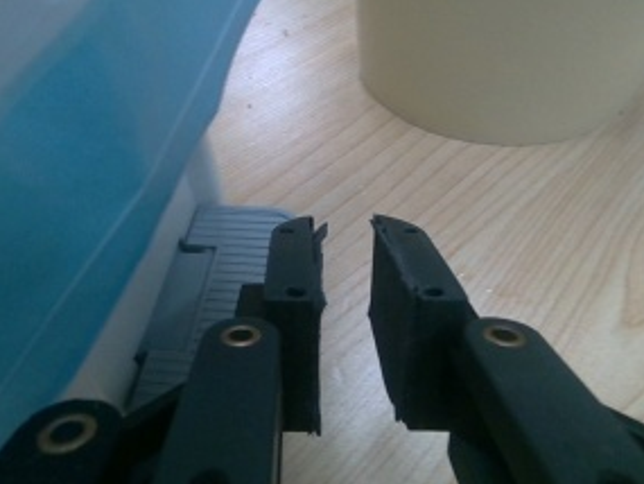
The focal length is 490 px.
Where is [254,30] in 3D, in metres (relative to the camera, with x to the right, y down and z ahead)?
(-0.039, -0.121, 0.276)

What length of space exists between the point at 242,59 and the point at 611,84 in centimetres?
17.1

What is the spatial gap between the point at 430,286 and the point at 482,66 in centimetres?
13.5

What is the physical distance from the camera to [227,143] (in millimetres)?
219

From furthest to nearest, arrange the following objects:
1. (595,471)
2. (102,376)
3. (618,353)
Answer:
(618,353) > (102,376) > (595,471)

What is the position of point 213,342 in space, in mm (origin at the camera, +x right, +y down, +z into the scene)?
(-15, 14, 69)

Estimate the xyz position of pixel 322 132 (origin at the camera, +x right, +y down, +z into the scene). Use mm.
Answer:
(0, -49, 221)

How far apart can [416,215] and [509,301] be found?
46 mm

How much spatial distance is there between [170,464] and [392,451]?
0.345 feet

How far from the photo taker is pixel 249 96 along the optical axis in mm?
239

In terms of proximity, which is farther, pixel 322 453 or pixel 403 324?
pixel 322 453

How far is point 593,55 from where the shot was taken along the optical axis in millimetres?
178

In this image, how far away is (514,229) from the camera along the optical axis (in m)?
0.18

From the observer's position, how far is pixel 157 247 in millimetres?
138

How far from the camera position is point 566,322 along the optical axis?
163 mm

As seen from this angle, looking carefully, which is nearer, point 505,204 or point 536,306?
point 536,306

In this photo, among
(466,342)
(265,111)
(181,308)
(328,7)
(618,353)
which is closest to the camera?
(466,342)

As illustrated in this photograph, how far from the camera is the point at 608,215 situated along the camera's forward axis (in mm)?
186

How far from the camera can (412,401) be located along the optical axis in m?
0.08

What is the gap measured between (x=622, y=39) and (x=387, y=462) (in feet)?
0.54

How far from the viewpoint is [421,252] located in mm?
91

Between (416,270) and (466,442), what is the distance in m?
0.03

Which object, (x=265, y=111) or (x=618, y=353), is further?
(x=265, y=111)
